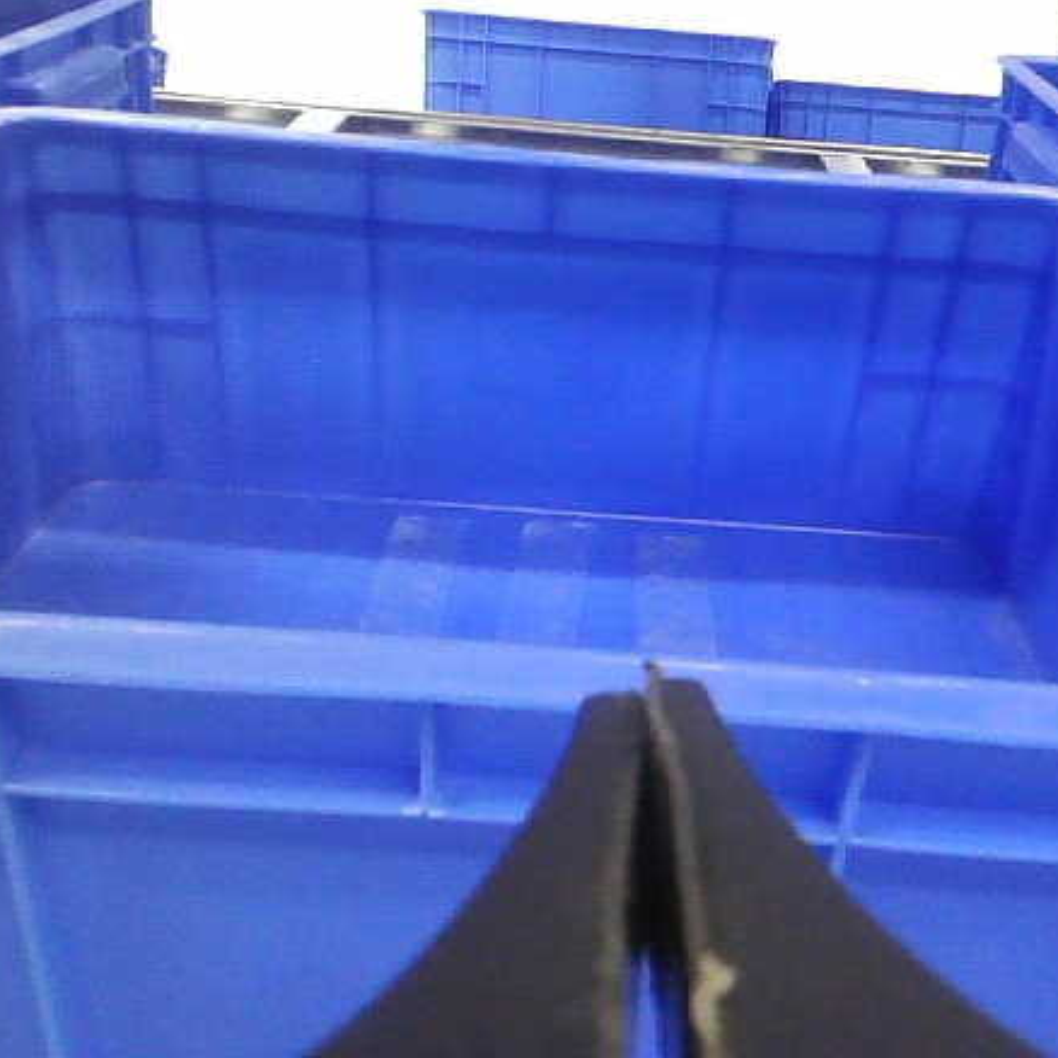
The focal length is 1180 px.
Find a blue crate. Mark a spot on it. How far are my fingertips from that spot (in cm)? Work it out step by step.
Where the fingertips would meet: pixel (647, 774), depth ≈ 11.7 cm
Blue crate: pixel (493, 66), depth ≈ 113.8 cm
Ahead = object depth - fingertip depth = 113.8 - 11.7 = 102.1 cm
Right of the fingertips ≈ -14.1 cm
Down from the fingertips ≈ -40.2 cm
Distance = √(ahead² + right² + down²) = √(102.1² + (-14.1)² + (-40.2)²) = 110.6 cm
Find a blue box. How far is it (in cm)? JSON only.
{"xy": [955, 121], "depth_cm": 130.5}
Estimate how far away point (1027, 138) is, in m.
0.623
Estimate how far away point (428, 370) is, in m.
0.465
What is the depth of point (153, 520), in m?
0.470
